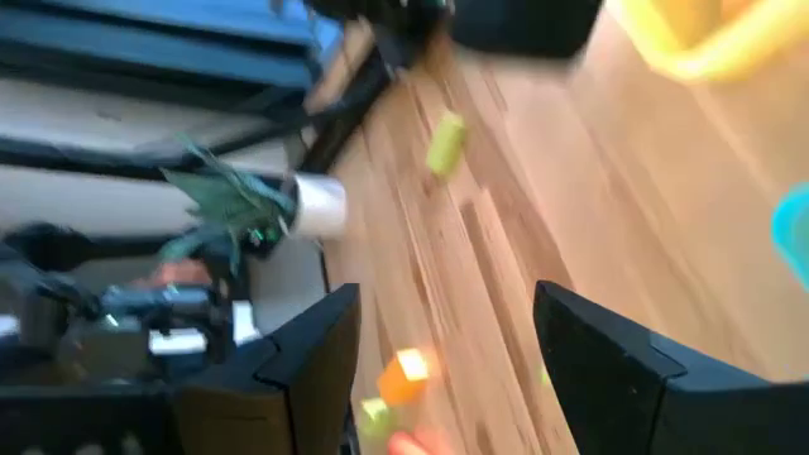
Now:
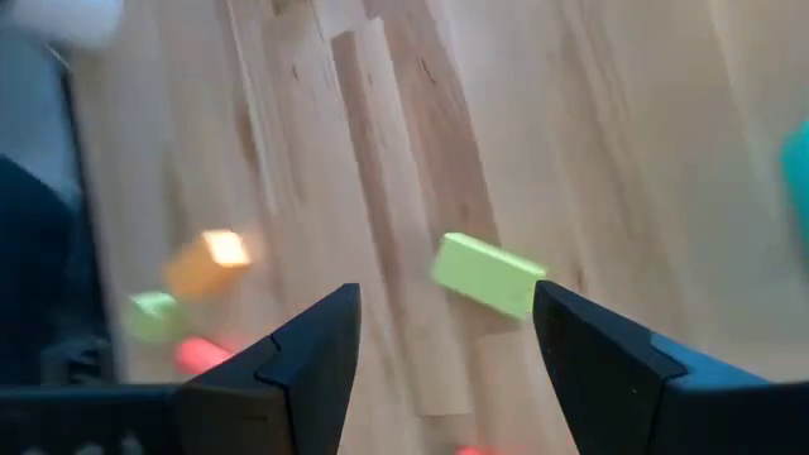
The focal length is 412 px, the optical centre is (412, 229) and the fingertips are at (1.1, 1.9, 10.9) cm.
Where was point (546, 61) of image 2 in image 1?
[604, 199]
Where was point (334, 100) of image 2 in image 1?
[468, 251]
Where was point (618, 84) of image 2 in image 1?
[664, 207]
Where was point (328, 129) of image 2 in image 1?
[466, 272]
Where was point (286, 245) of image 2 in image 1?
[451, 362]
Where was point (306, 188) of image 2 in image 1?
[459, 319]
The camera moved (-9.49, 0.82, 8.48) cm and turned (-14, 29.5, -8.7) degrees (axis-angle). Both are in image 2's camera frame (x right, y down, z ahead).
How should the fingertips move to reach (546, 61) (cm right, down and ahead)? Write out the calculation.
Match in image 1: (604, 199)
Lens distortion: small
With the camera's turn undone = (604, 199) rotated by (14, -29.5, 8.7) degrees = (392, 113)
Disparity in x = 392 - 546 = -154 px
Pixels from centre = 392 - 412 = -20 px
Depth = (focal length · move right - pixels from centre · move ahead) / disparity = (412 · (-9.49) - (-20) · 8.48) / (-154) = (-3909.88 - (-169.6)) / (-154) = -3740.28 / (-154) = 24.3 cm
Right of the camera = (x - centre x) · depth / focal length = (546 - 412) · 24.3 / 412 = 7.9 cm
Down from the camera = (y - centre y) · depth / focal length = (61 - 229) · 24.3 / 412 = -9.9 cm
From the fingertips = (right, down, depth) - fingertips = (7.9, -9.9, 24.3) - (1.1, 1.9, 10.9) = (6.8, -11.8, 13.4) cm
Would the fingertips close on that exact spot? no
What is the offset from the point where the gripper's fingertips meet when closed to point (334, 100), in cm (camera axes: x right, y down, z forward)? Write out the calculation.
Match in image 1: (468, 251)
Lens distortion: small
With the camera's turn undone = (468, 251) rotated by (14, -29.5, 8.7) degrees = (250, 137)
Disparity in x = 250 - 334 = -84 px
Pixels from centre = 250 - 412 = -162 px
Depth = (focal length · move right - pixels from centre · move ahead) / disparity = (412 · (-9.49) - (-162) · 8.48) / (-84) = (-3909.88 - (-1373.76)) / (-84) = -2536.12 / (-84) = 30.2 cm
Right of the camera = (x - centre x) · depth / focal length = (334 - 412) · 30.2 / 412 = -5.7 cm
Down from the camera = (y - centre y) · depth / focal length = (100 - 229) · 30.2 / 412 = -9.5 cm
From the fingertips = (right, down, depth) - fingertips = (-5.7, -9.5, 30.2) - (1.1, 1.9, 10.9) = (-6.8, -11.4, 19.3) cm
Would the fingertips close on that exact spot? no
